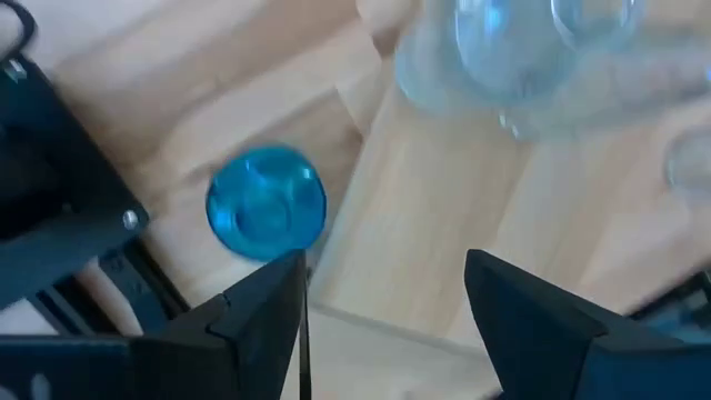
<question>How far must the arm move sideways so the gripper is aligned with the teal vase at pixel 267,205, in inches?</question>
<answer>2 in to the left</answer>
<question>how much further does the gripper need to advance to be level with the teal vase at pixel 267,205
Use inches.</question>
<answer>3 in</answer>
